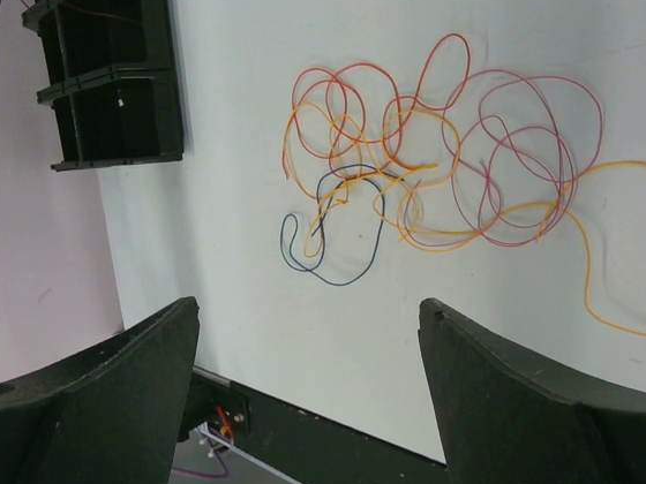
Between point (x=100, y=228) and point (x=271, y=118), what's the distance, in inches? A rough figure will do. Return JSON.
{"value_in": 21}
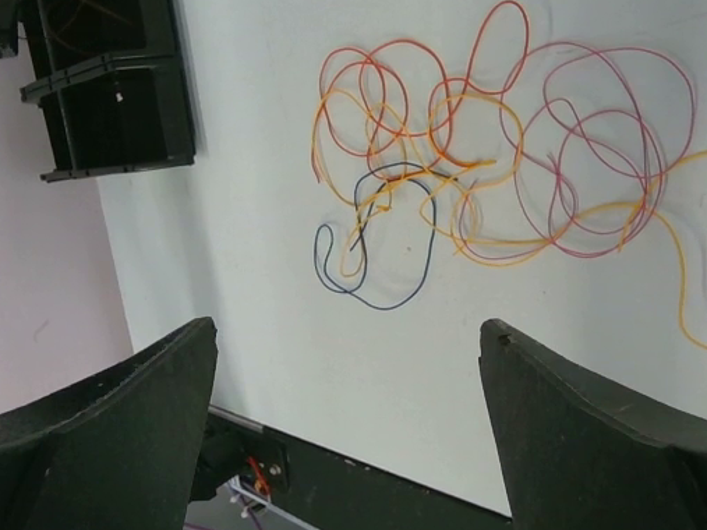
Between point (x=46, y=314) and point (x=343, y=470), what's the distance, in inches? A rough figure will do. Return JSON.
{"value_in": 21}
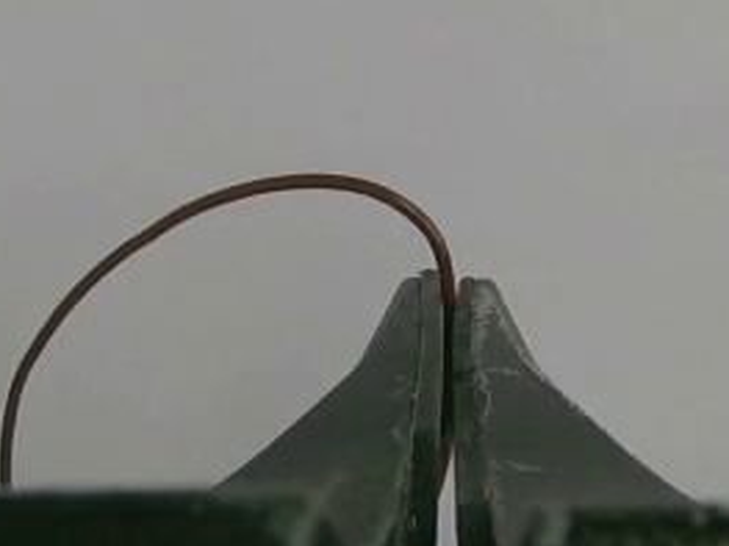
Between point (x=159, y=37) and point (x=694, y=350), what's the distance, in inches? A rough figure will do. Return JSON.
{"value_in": 9}
